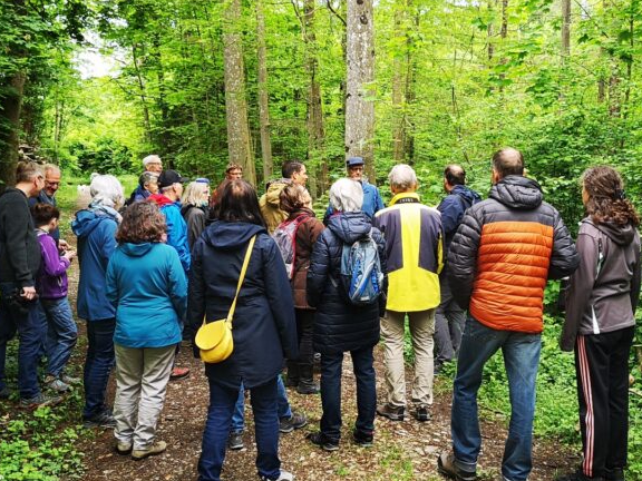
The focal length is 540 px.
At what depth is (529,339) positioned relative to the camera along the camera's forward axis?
376 centimetres

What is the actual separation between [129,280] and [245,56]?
14.2 m

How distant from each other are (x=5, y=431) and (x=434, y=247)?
4124 mm

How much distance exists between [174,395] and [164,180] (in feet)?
7.81

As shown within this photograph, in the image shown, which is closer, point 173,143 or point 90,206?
point 90,206

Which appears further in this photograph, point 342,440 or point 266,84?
point 266,84

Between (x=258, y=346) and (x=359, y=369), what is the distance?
3.52 ft

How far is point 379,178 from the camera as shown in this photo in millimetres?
13075

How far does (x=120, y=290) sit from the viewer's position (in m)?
4.43

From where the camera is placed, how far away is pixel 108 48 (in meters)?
13.0

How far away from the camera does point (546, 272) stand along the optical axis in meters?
3.75

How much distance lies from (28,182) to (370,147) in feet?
14.5

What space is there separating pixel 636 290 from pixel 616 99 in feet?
23.8

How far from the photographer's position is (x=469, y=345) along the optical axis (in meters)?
3.92

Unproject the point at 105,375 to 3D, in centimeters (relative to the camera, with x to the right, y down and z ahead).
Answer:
(-200, 126, 525)

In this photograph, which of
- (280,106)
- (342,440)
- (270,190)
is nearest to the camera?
(342,440)

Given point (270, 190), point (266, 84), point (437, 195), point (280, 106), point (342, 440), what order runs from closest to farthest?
point (342, 440)
point (270, 190)
point (437, 195)
point (266, 84)
point (280, 106)

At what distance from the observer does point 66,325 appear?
230 inches

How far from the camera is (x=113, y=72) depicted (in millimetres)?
20124

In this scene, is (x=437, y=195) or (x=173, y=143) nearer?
(x=437, y=195)

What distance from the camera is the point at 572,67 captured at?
9987 mm

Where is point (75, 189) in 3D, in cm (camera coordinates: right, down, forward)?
(-1230, -255, 2852)

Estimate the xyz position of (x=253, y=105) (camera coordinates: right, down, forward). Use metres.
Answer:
(-2.13, -4.37, 17.81)
